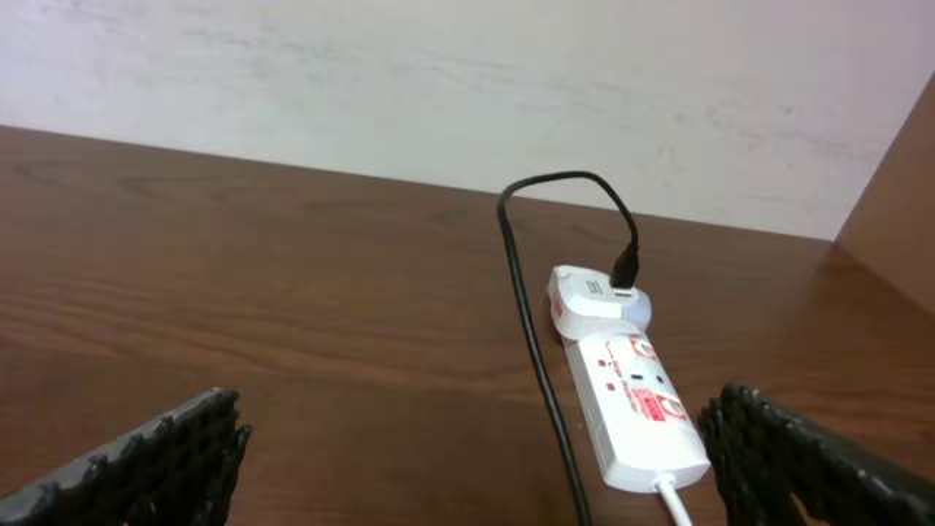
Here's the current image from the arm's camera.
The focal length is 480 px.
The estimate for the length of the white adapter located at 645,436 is 0.158 m.
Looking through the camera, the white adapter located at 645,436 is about 0.279 m away.
